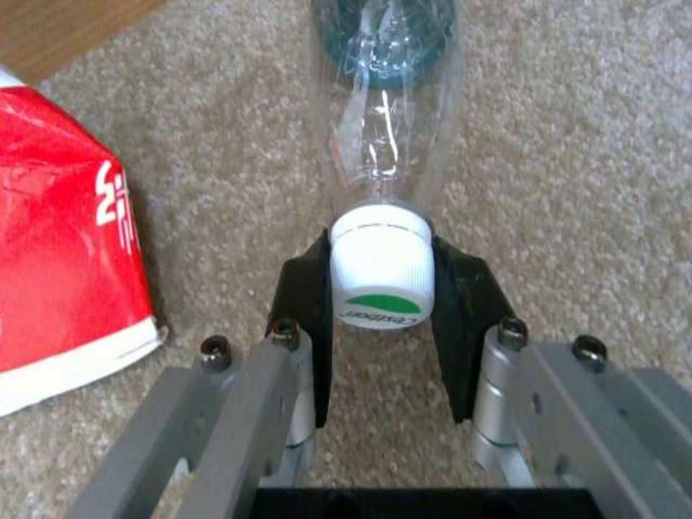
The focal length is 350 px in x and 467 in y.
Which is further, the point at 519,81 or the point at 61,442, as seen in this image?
the point at 519,81

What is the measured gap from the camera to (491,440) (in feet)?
0.296

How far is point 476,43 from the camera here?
181mm

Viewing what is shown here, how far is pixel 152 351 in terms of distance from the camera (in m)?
0.135

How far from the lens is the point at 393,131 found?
11.1cm

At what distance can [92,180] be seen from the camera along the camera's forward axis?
134mm

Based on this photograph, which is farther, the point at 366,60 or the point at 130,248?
the point at 130,248

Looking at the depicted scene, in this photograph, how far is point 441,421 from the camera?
0.393 ft

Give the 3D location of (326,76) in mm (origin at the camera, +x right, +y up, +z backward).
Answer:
(-7, 47, -117)

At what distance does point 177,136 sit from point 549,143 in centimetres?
17.6

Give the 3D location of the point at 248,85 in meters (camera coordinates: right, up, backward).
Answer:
(-0.052, 0.070, -0.183)

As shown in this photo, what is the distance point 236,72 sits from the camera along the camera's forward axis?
188mm

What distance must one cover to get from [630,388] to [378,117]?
0.082m

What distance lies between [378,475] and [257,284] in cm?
7.0

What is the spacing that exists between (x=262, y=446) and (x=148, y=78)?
18.8 cm

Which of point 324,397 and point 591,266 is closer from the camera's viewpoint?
point 324,397

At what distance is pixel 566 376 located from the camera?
0.221ft

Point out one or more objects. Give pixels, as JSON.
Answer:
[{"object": "clear plastic bottle", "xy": [386, 94]}]
